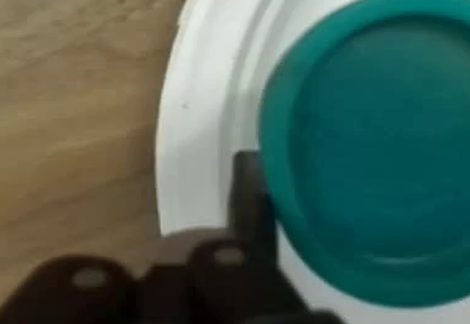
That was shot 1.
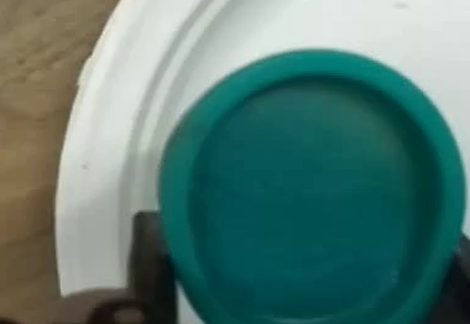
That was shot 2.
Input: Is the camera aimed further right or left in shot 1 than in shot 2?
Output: Left
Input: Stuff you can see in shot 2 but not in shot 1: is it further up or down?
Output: Up
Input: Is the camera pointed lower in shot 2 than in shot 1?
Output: No
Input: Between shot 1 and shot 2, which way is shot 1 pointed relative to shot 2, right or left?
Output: Left
